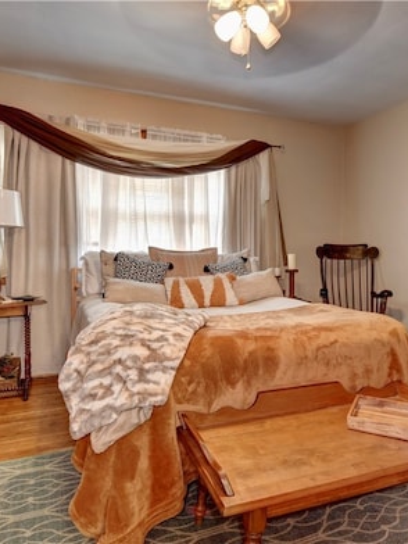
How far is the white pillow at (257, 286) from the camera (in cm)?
323.0
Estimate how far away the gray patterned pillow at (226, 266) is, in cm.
350.2
